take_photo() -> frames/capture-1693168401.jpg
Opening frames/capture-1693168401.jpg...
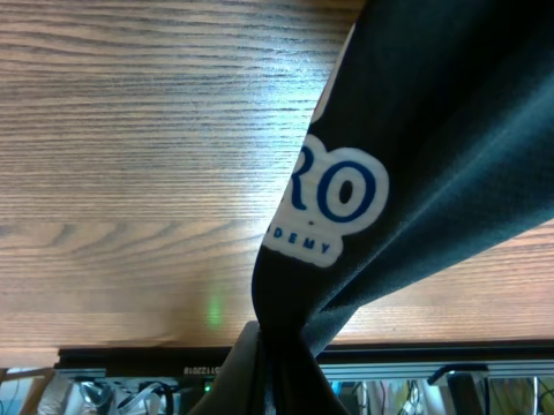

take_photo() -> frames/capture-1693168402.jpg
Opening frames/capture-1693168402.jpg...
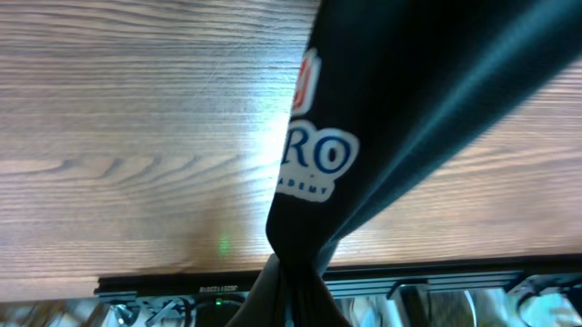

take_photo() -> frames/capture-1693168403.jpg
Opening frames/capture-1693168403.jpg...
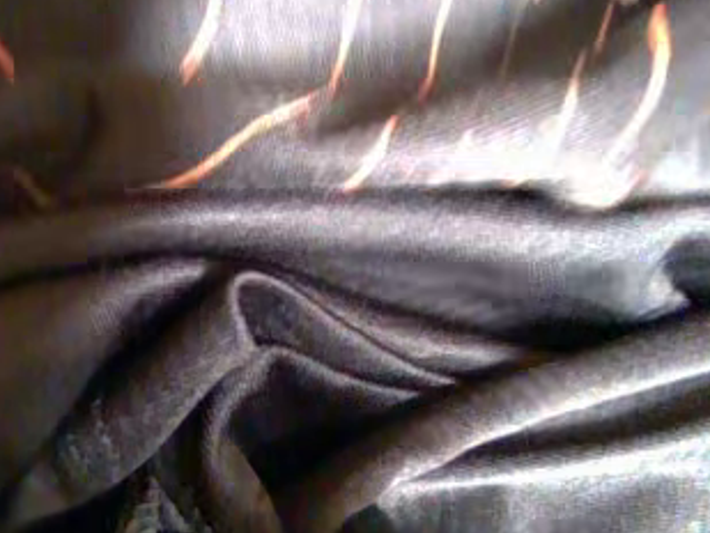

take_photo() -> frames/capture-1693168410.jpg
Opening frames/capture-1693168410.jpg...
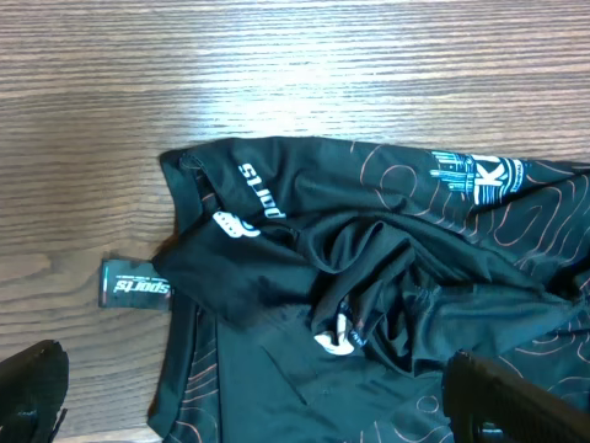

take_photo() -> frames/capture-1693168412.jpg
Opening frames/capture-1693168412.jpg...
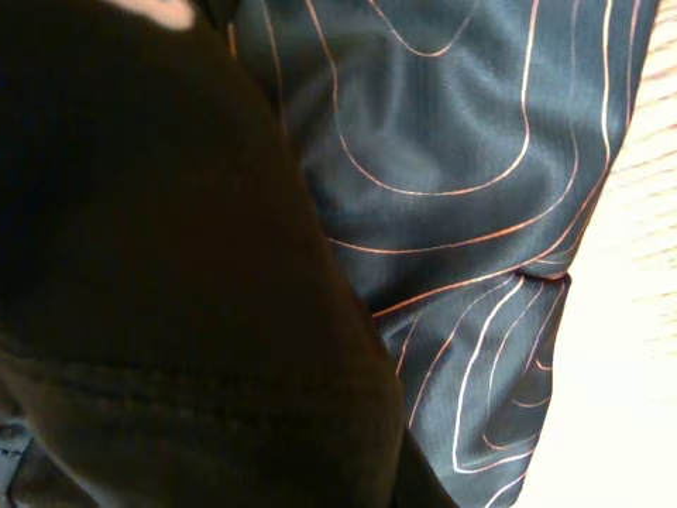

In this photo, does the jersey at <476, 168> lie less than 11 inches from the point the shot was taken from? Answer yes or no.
yes
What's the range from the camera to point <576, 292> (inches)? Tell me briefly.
Point <576, 292> sits 6.9 inches from the camera.
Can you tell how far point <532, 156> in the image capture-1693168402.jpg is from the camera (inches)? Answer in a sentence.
Along the camera's viewing axis, point <532, 156> in the image capture-1693168402.jpg is 10.2 inches out.
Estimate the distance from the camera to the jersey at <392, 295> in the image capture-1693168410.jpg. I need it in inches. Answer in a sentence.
The distance from the camera to the jersey at <392, 295> in the image capture-1693168410.jpg is 10.6 inches.
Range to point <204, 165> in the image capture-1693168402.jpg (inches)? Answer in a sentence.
Relative to the camera, point <204, 165> in the image capture-1693168402.jpg sits at a depth of 9.5 inches.
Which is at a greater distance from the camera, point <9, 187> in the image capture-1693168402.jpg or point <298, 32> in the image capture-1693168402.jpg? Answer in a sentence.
Comparing point <298, 32> in the image capture-1693168402.jpg and point <9, 187> in the image capture-1693168402.jpg, the more distant object is point <9, 187> in the image capture-1693168402.jpg.
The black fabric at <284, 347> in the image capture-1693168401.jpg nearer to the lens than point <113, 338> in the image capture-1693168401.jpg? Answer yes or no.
yes
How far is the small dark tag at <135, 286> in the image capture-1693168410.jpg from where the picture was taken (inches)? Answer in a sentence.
In camera coordinates, the small dark tag at <135, 286> in the image capture-1693168410.jpg has a depth of 9.3 inches.
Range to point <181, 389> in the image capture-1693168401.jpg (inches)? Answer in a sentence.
In camera coordinates, point <181, 389> in the image capture-1693168401.jpg has a depth of 13.4 inches.
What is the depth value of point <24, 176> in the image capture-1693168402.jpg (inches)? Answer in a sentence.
In camera coordinates, point <24, 176> in the image capture-1693168402.jpg has a depth of 9.3 inches.
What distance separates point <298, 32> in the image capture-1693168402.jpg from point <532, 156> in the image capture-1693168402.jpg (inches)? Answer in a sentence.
The distance separating point <298, 32> in the image capture-1693168402.jpg and point <532, 156> in the image capture-1693168402.jpg is roughly 9.4 inches.
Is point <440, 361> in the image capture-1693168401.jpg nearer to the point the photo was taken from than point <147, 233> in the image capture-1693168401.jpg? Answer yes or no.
no
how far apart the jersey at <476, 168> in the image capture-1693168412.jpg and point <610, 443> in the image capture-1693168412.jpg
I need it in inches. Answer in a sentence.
A string stretched from the jersey at <476, 168> in the image capture-1693168412.jpg to point <610, 443> in the image capture-1693168412.jpg would measure 6.4 inches.
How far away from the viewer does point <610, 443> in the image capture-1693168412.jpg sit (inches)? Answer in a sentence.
Point <610, 443> in the image capture-1693168412.jpg sits 8.4 inches from the camera.
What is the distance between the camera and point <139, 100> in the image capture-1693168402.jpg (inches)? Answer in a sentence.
From the lens, point <139, 100> in the image capture-1693168402.jpg is about 7.6 inches away.
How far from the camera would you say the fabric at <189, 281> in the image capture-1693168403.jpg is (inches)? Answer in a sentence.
The depth of the fabric at <189, 281> in the image capture-1693168403.jpg is 3.3 inches.
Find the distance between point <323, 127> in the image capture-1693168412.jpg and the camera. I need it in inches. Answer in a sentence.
The picture puts point <323, 127> in the image capture-1693168412.jpg at a depth of 5.7 inches.
